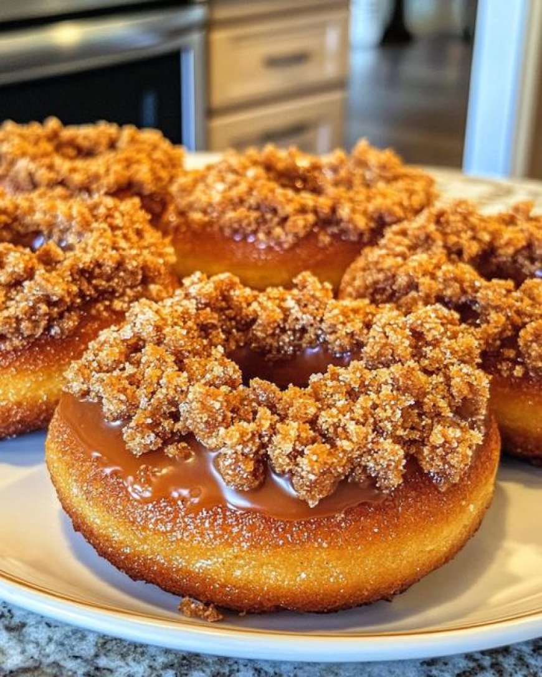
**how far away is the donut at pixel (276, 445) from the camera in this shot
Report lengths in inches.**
Its depth is about 10.3 inches.

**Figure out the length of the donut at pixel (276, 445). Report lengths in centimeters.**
About 9.0 centimeters, I think.

